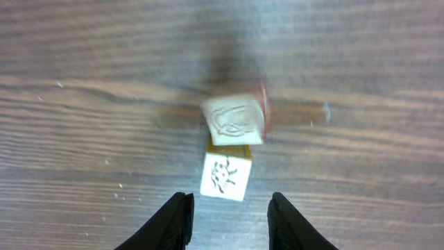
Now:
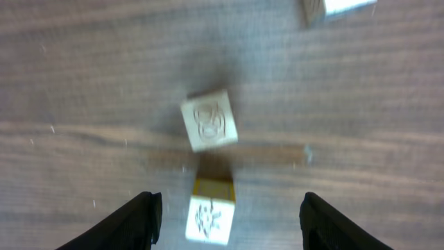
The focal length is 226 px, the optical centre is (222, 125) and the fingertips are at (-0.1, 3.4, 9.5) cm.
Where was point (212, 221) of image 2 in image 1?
[228, 177]
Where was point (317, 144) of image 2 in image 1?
[336, 101]
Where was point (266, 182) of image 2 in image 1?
[283, 141]
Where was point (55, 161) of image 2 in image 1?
[64, 117]
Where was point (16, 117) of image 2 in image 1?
[20, 71]
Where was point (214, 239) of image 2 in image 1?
[229, 194]
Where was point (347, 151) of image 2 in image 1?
[369, 109]
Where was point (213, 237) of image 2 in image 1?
[228, 192]
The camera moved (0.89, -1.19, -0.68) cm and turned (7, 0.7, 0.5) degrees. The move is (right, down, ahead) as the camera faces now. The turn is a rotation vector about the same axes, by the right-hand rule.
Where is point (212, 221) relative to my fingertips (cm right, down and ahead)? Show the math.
Match in image 1: (228, 177)
Lens distortion: small
Corrected for the turn = (228, 177) rotated by (-7, -0.7, -0.5) degrees = (226, 207)
Shift in x = 226 − 212 = 14 px
Pixels from centre = 226 − 222 = 4 px
Depth = (focal length × move right − pixels from centre × move ahead) / shift = (226 × 0.89 − 4 × (-0.68)) / 14 = (201.14 − (-2.72)) / 14 = 203.86 / 14 = 14.6 cm
Right of the camera = (x − centre x) × depth / focal length = (212 − 222) × 14.6 / 226 = -0.6 cm
Down from the camera = (y − centre y) × depth / focal length = (221 − 125) × 14.6 / 226 = 6.2 cm
Offset = (right, down, depth) − fingertips = (-0.6, 6.2, 14.6) − (-0.1, 3.4, 9.5) = (-0.5, 2.8, 5.1) cm
Between the fingers? no
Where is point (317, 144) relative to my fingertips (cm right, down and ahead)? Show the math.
Match in image 1: (336, 101)
Lens distortion: small
Corrected for the turn = (336, 101) rotated by (-7, -0.7, -0.5) degrees = (332, 128)
Shift in y = 128 − 144 = -16 px
Pixels from centre = 128 − 125 = 3 px
Depth = (focal length × move down − pixels from centre × move ahead) / shift = (226 × (-1.19) − 3 × (-0.68)) / (-16) = (-268.94 − (-2.04)) / (-16) = -266.9 / (-16) = 16.7 cm
Right of the camera = (x − centre x) × depth / focal length = (317 − 222) × 16.7 / 226 = 7.0 cm
Down from the camera = (y − centre y) × depth / focal length = (144 − 125) × 16.7 / 226 = 1.4 cm
Offset = (right, down, depth) − fingertips = (7.0, 1.4, 16.7) − (-0.1, 3.4, 9.5) = (7.1, -2.0, 7.2) cm
Between the fingers? no
